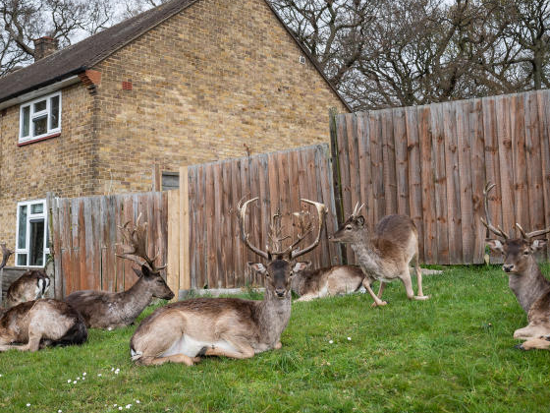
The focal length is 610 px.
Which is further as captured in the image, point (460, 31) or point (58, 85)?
point (460, 31)

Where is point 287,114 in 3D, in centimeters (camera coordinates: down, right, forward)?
(-308, 41, 2038)

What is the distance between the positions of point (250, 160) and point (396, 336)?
5541 millimetres

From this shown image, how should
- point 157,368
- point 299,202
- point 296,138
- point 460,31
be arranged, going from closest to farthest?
point 157,368 → point 299,202 → point 296,138 → point 460,31

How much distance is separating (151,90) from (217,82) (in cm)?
237

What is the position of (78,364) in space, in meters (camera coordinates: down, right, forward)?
(1.81, -2.26, 7.06)

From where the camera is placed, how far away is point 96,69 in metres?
16.1

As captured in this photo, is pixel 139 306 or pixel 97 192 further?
pixel 97 192

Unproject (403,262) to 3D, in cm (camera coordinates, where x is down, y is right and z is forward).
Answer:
(71, 164, 789)

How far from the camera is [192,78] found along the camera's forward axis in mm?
18194

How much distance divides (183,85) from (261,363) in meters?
13.3

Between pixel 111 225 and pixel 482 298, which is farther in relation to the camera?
pixel 111 225

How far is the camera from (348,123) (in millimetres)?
10084

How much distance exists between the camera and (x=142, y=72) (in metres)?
17.1

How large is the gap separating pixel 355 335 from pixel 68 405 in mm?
2887

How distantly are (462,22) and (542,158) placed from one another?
18.8 meters

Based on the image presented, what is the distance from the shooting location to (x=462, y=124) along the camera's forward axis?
9.18 metres

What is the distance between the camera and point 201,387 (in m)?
5.49

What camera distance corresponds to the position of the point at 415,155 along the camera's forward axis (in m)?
9.50

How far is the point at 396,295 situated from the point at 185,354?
3138 millimetres

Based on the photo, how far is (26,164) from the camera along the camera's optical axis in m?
18.2

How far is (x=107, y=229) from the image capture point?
13.2 meters

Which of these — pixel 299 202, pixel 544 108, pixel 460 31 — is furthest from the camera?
pixel 460 31
